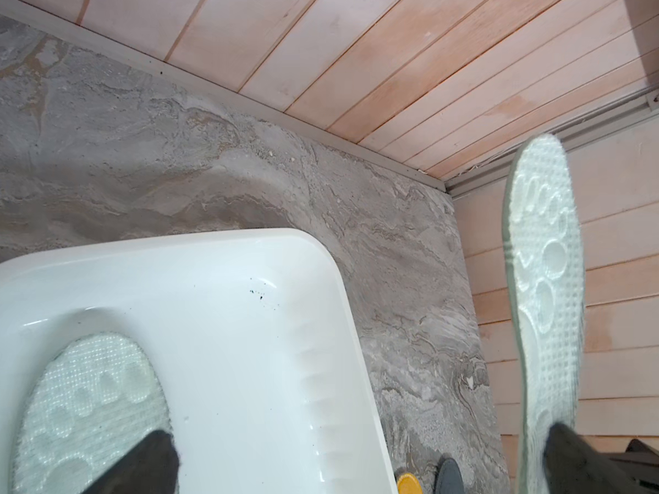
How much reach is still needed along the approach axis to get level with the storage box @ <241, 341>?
That'd be 173 mm.
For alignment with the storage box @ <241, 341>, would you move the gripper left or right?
Confirmed: left.
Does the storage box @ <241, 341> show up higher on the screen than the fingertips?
Yes.
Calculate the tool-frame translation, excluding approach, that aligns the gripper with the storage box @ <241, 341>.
Shift 98 mm left and 124 mm down.
